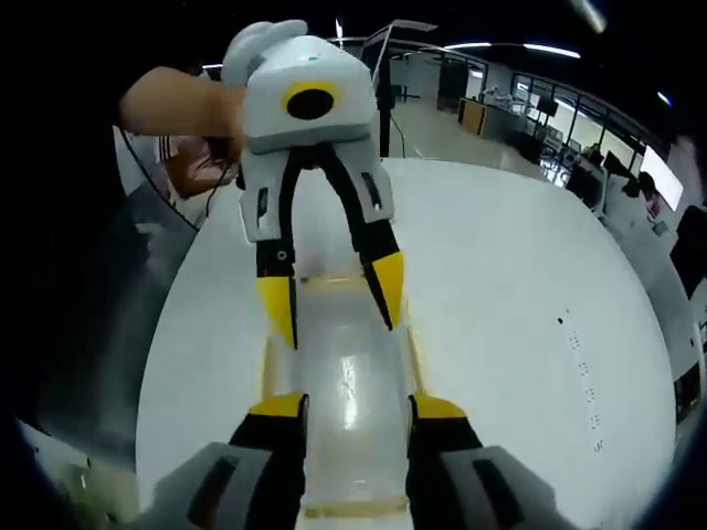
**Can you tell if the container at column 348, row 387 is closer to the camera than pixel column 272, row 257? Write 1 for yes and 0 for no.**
0

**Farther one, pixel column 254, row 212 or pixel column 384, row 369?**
Of pixel column 254, row 212 and pixel column 384, row 369, the one sitting further away is pixel column 384, row 369.

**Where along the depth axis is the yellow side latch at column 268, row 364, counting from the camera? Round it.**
From the lens, the yellow side latch at column 268, row 364 is about 22 cm away.

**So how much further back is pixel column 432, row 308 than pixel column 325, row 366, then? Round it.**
The extra depth of pixel column 432, row 308 over pixel column 325, row 366 is 4 cm.

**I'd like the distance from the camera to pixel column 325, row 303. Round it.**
The estimated depth of pixel column 325, row 303 from the camera is 27 cm.

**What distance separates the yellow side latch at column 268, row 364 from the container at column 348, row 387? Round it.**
Measured in 3D, the distance from the yellow side latch at column 268, row 364 to the container at column 348, row 387 is 8 cm.

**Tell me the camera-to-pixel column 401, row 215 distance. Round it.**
Seen from the camera, pixel column 401, row 215 lies at a depth of 37 cm.

